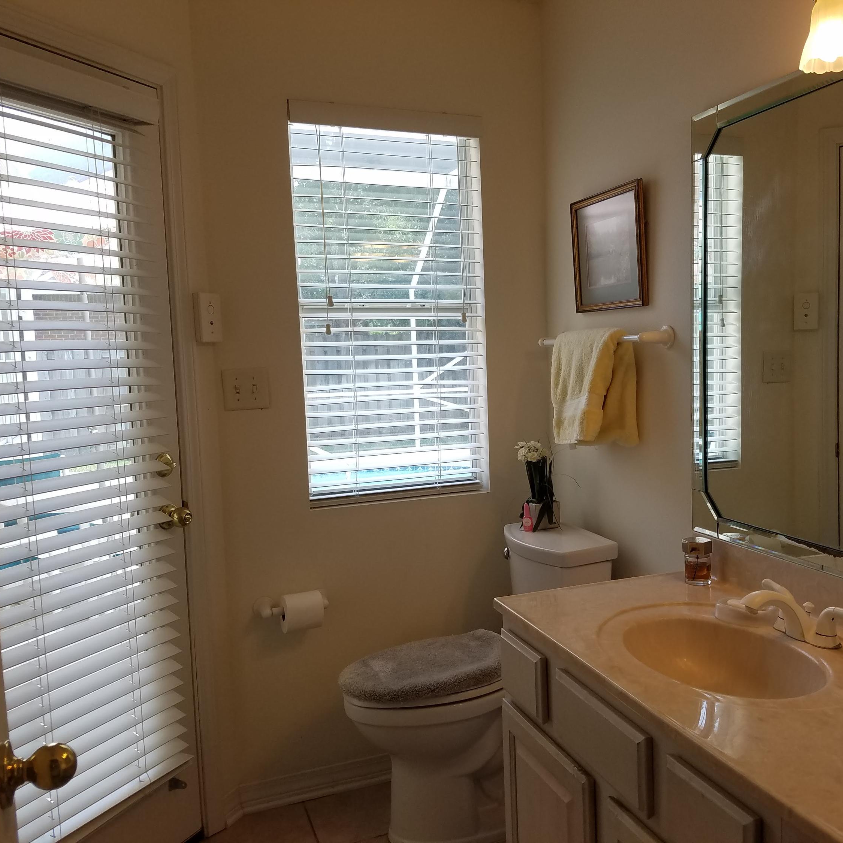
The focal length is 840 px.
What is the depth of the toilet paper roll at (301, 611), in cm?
245.4
